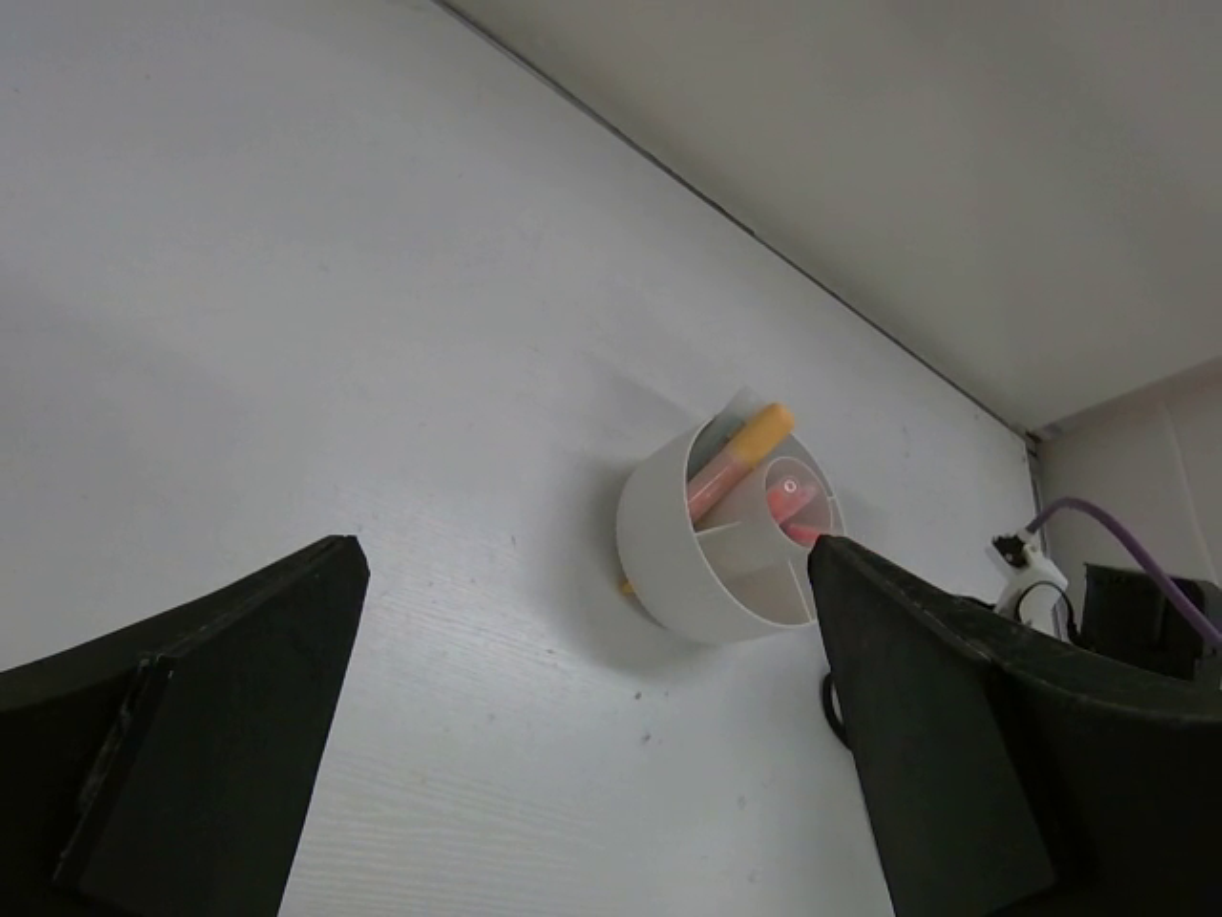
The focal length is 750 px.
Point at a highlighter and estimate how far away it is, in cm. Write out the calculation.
Position in the image: (770, 425)
Endpoints: (688, 508), (786, 409)
Size in pixels = sqrt((786 - 688)^2 + (508 - 409)^2) = 139 px
Real size: about 8.7 cm
Depth = focal length * real size / size in pixels = 750 * 8.7 / 139 = 46.9 cm
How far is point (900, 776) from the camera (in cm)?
10.7
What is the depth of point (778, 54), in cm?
62.1
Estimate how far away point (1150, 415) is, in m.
0.920
